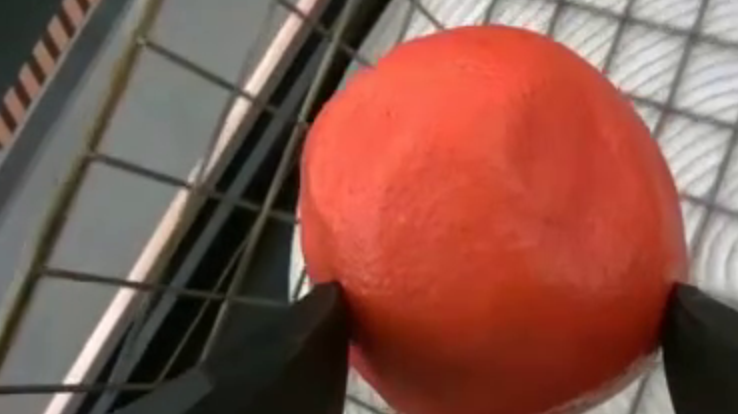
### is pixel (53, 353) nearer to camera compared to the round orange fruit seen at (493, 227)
No

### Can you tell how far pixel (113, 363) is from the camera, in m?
0.278 m

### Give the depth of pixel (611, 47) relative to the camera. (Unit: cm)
22.6 cm

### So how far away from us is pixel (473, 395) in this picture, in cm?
9.5 cm

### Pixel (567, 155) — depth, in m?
0.092 m

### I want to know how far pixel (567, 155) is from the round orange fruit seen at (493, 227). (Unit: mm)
16 mm

